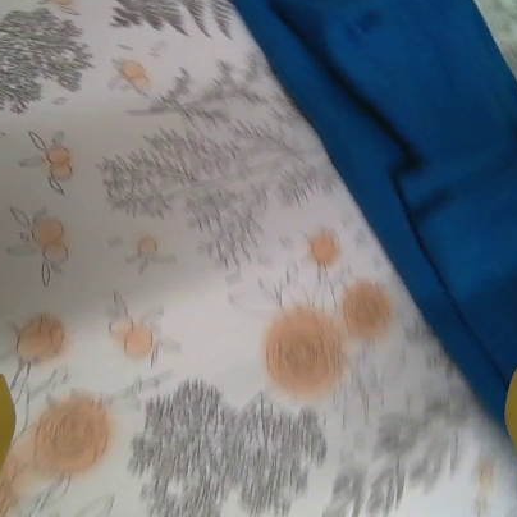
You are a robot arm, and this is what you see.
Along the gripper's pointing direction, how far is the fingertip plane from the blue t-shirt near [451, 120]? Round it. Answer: 0.21 m
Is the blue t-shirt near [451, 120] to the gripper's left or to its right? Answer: Right
